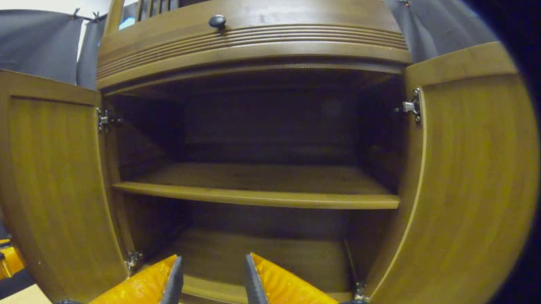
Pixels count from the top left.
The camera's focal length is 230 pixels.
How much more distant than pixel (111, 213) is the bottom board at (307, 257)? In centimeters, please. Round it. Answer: 21cm
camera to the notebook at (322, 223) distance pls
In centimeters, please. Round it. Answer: Not in view
